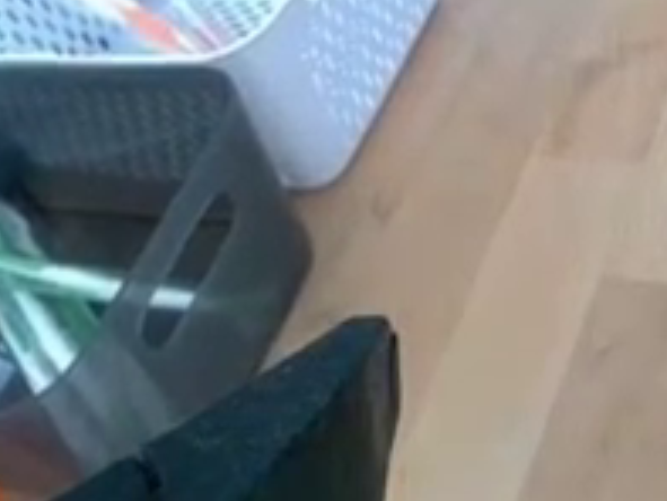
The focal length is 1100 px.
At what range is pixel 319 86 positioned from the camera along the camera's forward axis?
42.8 cm

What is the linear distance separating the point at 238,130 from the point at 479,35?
0.471ft

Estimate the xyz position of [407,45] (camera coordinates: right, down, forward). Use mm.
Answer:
(33, -90, 480)

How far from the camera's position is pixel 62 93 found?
0.45m

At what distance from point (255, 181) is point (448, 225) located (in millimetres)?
74

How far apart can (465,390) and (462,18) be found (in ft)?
0.64

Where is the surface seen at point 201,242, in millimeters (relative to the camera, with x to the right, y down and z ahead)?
(-42, -4, 380)

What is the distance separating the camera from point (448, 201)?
42.4cm

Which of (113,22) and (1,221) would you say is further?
(113,22)

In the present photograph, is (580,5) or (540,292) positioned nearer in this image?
(540,292)

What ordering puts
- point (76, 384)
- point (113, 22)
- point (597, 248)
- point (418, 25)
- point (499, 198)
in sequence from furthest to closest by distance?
point (113, 22) > point (418, 25) > point (499, 198) > point (597, 248) > point (76, 384)

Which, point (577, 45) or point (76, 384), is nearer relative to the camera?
point (76, 384)

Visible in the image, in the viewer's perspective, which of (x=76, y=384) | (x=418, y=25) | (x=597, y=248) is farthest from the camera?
(x=418, y=25)

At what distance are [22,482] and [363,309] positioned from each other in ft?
0.40

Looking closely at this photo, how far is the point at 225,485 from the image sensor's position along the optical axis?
74mm

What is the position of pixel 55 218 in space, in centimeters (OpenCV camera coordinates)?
(-12.0, -1.6, 52.2)

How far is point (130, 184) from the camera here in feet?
1.62

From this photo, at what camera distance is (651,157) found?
39.2cm

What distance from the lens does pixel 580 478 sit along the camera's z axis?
329 millimetres

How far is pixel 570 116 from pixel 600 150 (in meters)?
0.02

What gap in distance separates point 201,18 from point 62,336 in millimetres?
207

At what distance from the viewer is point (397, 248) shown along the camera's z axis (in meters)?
0.42

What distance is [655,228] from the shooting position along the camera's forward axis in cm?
37.2
